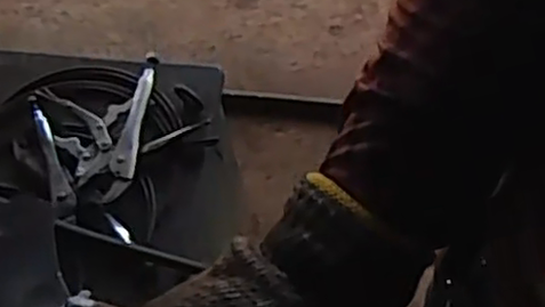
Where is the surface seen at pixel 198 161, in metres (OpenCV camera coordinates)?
(-0.082, 0.009, 0.839)

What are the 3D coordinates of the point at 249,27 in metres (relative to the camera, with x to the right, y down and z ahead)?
(-0.049, -0.270, 1.626)

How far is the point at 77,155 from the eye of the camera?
839 mm

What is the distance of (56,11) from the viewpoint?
5.548 feet

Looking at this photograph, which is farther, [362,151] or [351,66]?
[351,66]

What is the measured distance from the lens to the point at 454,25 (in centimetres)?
33.2

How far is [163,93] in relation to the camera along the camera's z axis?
0.871 meters

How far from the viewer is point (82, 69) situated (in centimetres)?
90.6

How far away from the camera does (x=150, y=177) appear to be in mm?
825

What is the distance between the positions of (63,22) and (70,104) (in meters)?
0.870

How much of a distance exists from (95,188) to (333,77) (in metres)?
0.798

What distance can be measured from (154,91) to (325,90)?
67.5cm

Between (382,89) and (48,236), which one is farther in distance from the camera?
(48,236)

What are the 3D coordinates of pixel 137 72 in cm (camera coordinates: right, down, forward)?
(-15.7, -9.5, 89.0)

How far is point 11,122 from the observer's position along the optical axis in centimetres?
87.2

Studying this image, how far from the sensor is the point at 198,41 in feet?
5.366

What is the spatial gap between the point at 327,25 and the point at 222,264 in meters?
1.328

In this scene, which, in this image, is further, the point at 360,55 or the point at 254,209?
the point at 360,55

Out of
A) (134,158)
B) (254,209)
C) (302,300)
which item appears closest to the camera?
(302,300)

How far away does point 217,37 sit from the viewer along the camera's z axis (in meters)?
1.629

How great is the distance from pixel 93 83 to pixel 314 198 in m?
0.598

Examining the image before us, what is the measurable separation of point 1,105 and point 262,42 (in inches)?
32.02

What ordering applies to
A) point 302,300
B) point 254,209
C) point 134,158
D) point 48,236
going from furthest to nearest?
point 254,209 → point 134,158 → point 48,236 → point 302,300
